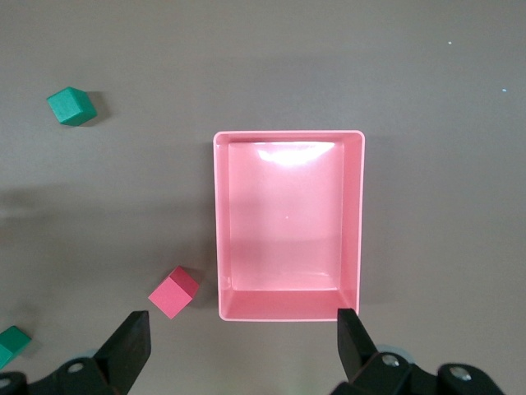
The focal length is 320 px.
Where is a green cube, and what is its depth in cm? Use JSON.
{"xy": [71, 106], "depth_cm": 55.0}
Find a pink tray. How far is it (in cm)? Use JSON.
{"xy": [289, 185], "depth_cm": 60.9}
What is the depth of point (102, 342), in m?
0.668
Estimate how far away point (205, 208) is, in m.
0.622
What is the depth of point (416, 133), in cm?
59.1
